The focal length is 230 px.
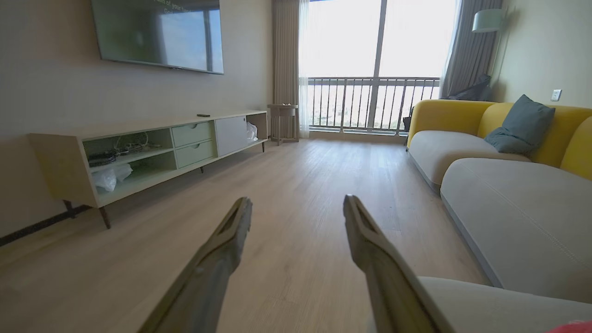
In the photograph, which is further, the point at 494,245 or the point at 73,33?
the point at 73,33

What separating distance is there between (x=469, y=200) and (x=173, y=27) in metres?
2.172

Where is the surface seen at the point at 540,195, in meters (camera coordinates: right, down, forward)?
(0.879, 0.108, 0.787)

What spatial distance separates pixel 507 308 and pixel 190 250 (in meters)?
1.091

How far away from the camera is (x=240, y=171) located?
82.87 inches

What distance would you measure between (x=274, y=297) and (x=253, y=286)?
0.305 ft

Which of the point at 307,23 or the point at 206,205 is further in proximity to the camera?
the point at 307,23

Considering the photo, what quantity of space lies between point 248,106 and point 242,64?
49.3 cm

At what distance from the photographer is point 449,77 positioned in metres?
2.915

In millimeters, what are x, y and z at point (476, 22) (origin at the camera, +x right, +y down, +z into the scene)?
(2115, -1666, 2582)

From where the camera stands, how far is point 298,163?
236.9cm

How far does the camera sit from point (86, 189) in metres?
1.077

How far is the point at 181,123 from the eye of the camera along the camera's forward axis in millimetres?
1534

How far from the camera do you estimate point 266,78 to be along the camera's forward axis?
128.72 inches

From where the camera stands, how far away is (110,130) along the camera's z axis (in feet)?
3.972

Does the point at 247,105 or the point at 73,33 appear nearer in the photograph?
the point at 73,33

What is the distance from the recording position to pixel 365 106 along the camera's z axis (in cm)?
343.3

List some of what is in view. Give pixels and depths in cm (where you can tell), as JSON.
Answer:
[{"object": "television", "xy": [157, 35], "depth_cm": 157.2}, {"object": "balcony window", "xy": [369, 69]}, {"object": "dark cushion", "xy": [522, 125], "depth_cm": 136.6}, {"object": "long pale TV cabinet", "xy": [153, 147], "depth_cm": 147.5}]
